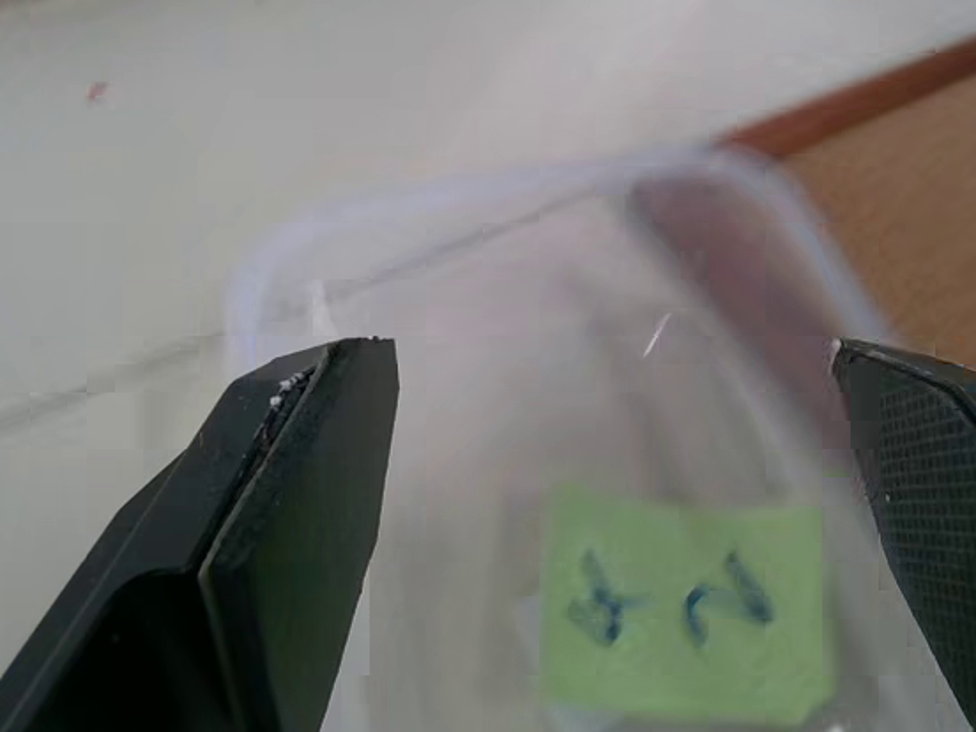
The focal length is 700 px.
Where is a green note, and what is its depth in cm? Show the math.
Pixel: (761, 669)
Opposite edges: (543, 597), (831, 621)
Size in pixels = sqrt((831 - 543)**2 + (621 - 597)**2) = 289 px
Actual size ~ 7.5 cm
Distance from the camera = focal length * actual size / size in pixels = 700 * 7.5 / 289 = 18.2 cm
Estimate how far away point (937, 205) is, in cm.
27.2
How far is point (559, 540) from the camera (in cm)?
19.0
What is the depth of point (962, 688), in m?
0.071
